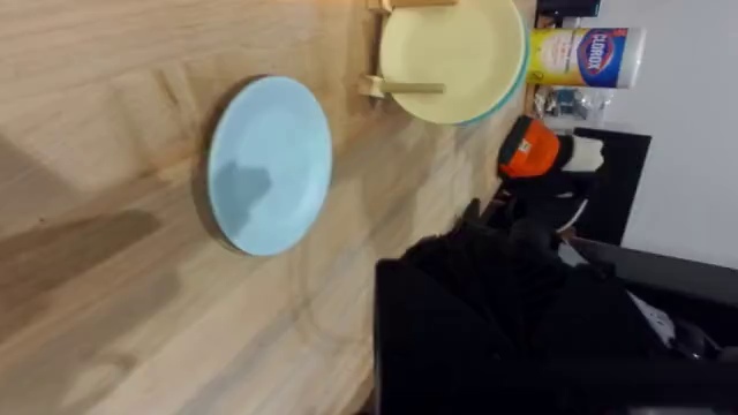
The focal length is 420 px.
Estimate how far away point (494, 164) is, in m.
0.86
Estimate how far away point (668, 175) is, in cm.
191.6
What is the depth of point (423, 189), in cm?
53.6
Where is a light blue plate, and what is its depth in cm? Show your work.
Position in the image: (270, 161)
Endpoints: (269, 77), (269, 254)
Span in pixels = 254 − 77 = 177 px
Real span ≈ 11.2 cm
Distance = focal length × real span / span in pixels = 420 × 11.2 / 177 = 26.6 cm
